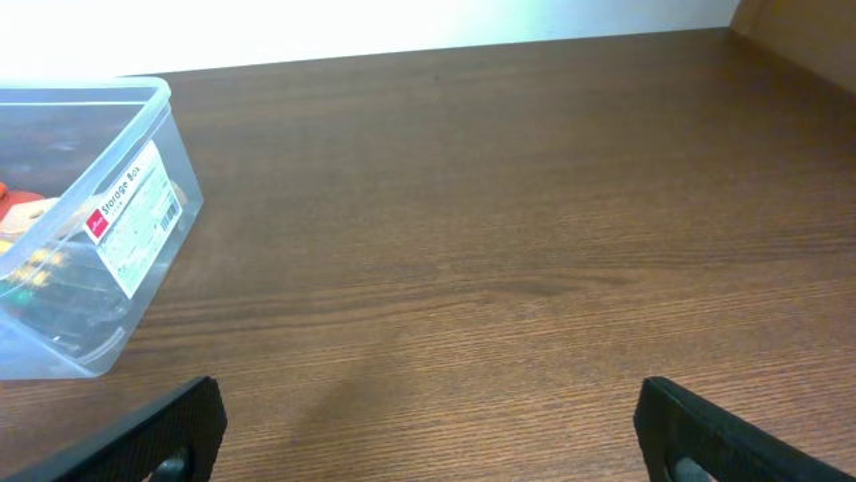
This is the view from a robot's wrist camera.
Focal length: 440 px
Operator: Is the fingertip distance to the container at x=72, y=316 shorter than 5.1 inches?
[1] Yes [2] No
Robot: [2]
Operator: Relative to the hand, does the white label fall on the left or right?
[1] right [2] left
Robot: [2]
Operator: Along the approach axis only, how far from the fingertips to the white label?
[1] 6.0 inches [2] 3.7 inches
Robot: [1]
